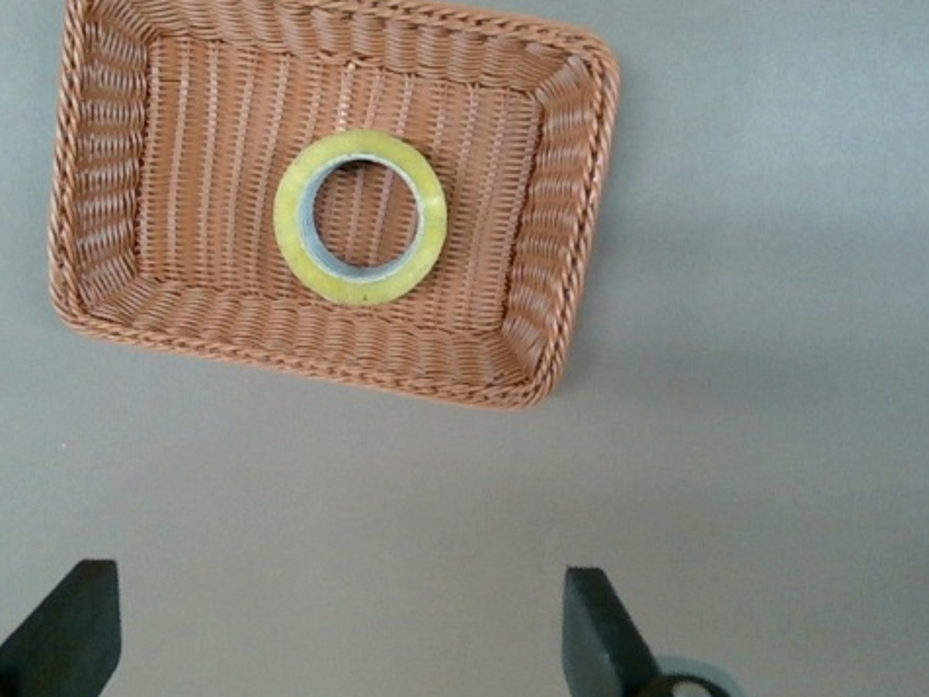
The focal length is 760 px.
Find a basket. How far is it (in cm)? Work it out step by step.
Pixel: (108, 196)
Opposite edges: (57, 133), (593, 228)
Size in the image = √((593 − 57)² + (228 − 133)²) = 544 px
Physical size ≈ 34.2 cm
Depth = focal length × physical size / size in the image = 760 × 34.2 / 544 = 47.8 cm
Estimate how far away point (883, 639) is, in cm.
58.8
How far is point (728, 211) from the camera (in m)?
0.528
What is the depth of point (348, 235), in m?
0.544
